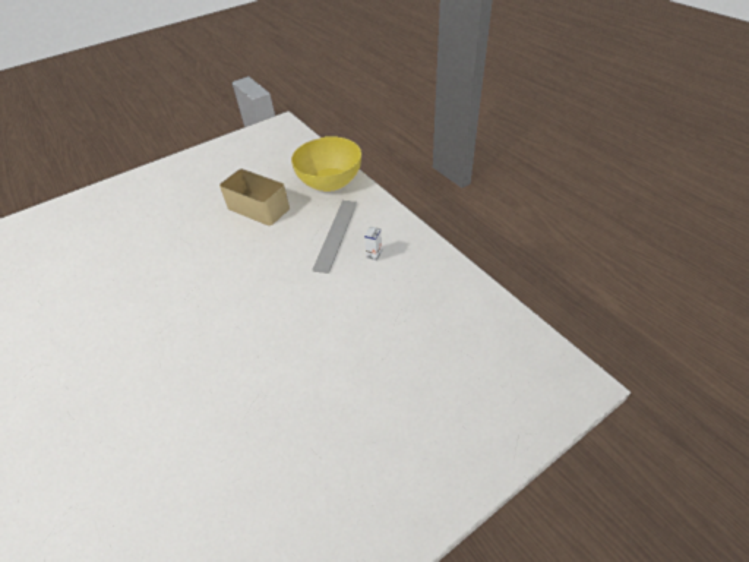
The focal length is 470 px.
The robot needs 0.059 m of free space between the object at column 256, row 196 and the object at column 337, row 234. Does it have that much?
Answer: yes
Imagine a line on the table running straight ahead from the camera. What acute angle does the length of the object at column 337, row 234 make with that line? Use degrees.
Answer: 17 deg
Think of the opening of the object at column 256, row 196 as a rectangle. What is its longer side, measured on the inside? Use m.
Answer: 0.133 m
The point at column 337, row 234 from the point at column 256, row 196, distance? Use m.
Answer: 0.250 m
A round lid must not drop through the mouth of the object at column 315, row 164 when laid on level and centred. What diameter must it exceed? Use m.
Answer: 0.159 m
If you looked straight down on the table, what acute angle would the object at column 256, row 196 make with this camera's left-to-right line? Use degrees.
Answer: 32 deg
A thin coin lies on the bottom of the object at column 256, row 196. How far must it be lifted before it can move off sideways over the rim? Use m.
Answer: 0.064 m
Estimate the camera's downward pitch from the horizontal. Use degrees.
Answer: 48 deg
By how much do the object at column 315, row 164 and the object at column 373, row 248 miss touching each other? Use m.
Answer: 0.187 m
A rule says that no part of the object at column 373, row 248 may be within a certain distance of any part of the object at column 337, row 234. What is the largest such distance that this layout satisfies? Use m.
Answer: 0.064 m
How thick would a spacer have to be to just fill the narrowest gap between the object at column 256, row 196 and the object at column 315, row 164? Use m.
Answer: 0.048 m
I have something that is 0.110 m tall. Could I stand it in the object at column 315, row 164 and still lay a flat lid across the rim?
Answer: no
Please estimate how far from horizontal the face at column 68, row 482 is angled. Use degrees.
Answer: 0 deg
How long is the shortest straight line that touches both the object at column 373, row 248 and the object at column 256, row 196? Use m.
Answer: 0.236 m
